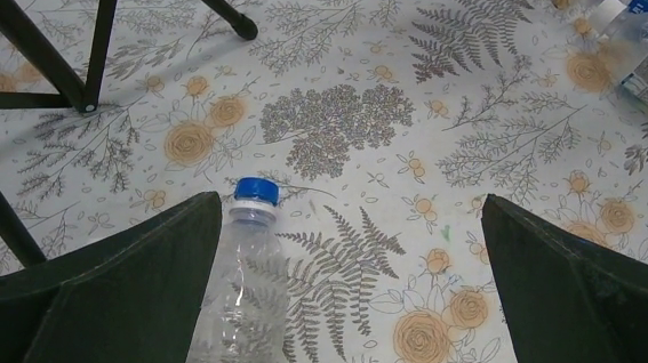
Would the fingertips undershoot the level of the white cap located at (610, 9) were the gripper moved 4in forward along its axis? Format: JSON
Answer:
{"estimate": true}
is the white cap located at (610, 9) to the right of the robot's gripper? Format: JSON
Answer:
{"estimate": true}
